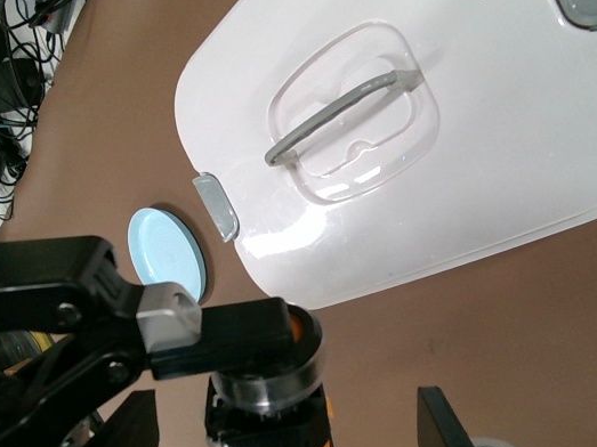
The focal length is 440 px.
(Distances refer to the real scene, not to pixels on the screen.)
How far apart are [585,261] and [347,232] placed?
0.214m

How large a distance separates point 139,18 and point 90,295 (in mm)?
559

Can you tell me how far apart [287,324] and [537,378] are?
1.134 ft

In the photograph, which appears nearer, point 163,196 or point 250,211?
point 250,211

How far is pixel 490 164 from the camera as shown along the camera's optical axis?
0.255 metres

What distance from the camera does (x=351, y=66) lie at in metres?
0.291

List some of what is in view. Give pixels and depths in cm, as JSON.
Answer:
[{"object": "orange switch", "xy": [273, 423], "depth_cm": 20.1}]

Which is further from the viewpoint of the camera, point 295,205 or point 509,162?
point 295,205

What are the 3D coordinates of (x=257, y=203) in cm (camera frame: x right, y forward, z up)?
(-3.4, 37.4, 1.7)

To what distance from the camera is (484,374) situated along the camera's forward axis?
0.451m

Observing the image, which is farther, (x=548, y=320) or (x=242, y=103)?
(x=548, y=320)

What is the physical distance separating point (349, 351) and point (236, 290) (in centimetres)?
19.7

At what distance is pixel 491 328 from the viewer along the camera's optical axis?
43.3cm

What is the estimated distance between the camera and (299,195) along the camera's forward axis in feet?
1.138

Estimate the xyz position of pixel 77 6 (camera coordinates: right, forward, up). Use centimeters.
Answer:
(-33.5, 68.7, 33.0)

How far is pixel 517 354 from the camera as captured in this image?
1.390ft

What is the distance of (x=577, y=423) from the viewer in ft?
1.334

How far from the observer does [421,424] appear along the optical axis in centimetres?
13.9
